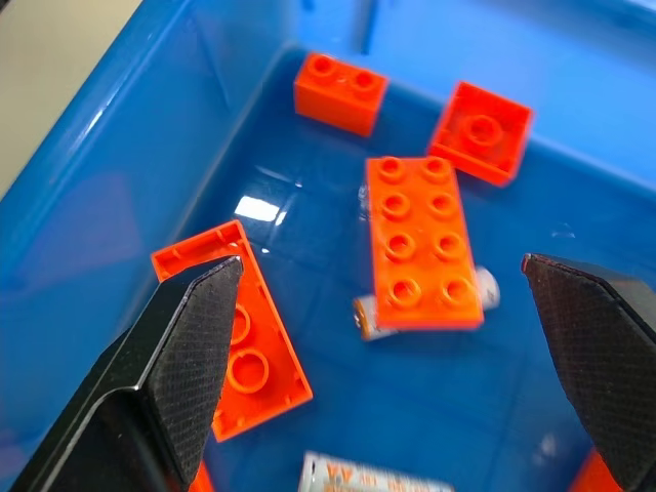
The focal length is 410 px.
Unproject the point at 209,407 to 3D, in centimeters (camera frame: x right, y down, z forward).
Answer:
(-2.1, 3.1, 7.6)

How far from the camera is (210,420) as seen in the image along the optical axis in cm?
7.6

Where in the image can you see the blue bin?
[93,204]

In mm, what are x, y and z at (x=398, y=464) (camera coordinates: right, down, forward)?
(24, 71, 131)

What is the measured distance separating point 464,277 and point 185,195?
10.1 cm

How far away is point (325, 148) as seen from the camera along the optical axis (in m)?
0.17

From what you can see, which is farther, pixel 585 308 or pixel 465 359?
pixel 465 359

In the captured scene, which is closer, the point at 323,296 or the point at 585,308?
the point at 585,308

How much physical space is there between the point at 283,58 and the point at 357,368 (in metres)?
0.13

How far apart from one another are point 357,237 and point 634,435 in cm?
10.4

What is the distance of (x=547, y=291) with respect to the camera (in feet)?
0.29

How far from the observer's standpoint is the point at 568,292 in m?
0.08

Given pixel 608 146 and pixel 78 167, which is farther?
pixel 608 146

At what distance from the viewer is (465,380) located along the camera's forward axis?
0.14m

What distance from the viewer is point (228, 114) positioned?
155 millimetres

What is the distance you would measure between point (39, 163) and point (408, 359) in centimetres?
12.2

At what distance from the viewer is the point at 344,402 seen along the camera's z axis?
5.31 inches

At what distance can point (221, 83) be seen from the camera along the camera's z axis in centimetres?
14.4
